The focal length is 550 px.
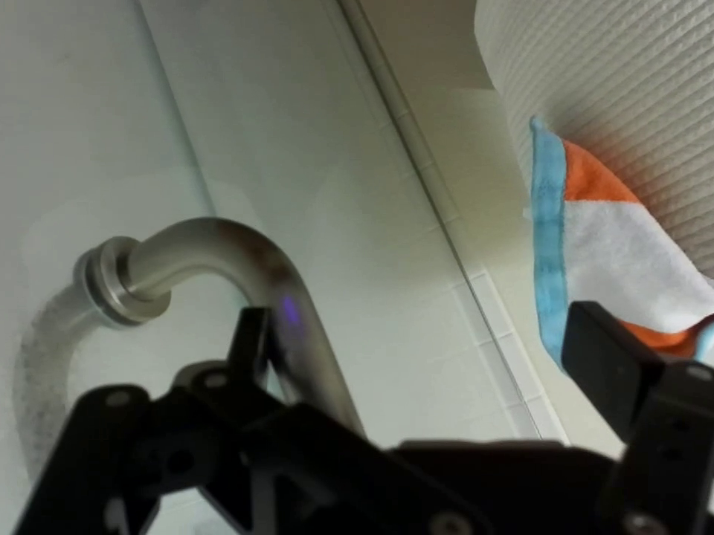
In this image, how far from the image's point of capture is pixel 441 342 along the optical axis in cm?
94.4

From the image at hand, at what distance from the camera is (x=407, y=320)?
908mm

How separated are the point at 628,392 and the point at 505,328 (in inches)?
33.37

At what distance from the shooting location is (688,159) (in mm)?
392

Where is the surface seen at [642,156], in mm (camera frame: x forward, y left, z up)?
(415, -207, 81)

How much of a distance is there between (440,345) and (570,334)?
79.2 cm

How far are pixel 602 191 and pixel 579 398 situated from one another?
609 millimetres

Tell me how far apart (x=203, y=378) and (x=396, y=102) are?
3.235ft

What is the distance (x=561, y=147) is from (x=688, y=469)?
1.239ft

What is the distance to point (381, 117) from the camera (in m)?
1.02

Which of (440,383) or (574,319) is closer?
(574,319)

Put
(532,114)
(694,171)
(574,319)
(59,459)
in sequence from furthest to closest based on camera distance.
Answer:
(532,114) > (694,171) > (574,319) > (59,459)

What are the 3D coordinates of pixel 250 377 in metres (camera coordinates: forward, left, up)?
(0.119, 0.024, -0.024)

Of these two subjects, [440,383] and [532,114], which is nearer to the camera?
[532,114]

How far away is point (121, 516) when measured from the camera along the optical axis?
82 mm

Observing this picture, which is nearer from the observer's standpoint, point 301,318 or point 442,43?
point 301,318

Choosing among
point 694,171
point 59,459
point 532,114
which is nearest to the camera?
point 59,459

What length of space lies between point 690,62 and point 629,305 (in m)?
0.17

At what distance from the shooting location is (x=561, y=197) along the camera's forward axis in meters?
0.41

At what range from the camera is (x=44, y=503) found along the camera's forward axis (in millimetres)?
79

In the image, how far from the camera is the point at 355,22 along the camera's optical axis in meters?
1.06

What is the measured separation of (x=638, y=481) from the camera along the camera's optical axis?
0.08 meters

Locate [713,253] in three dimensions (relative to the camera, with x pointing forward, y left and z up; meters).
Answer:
(0.390, -0.241, 0.010)
